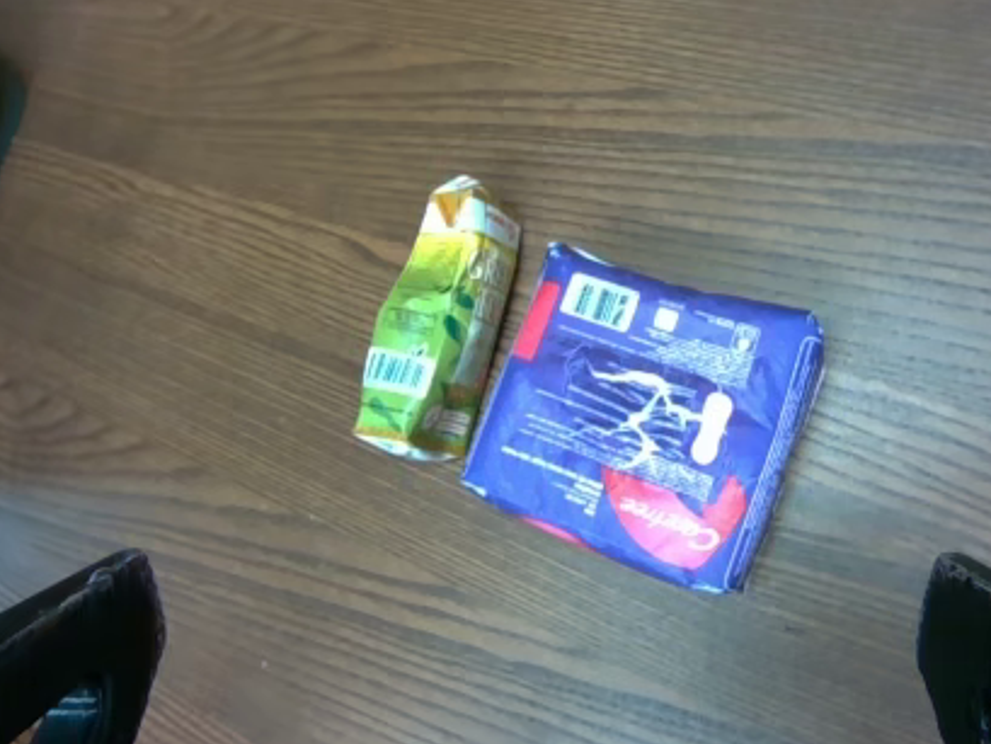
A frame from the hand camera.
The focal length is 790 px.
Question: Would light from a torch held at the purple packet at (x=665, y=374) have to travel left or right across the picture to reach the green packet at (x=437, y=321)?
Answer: left

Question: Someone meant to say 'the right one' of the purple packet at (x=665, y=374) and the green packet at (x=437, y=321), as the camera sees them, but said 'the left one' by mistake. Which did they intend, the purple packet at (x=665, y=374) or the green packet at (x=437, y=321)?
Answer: the purple packet

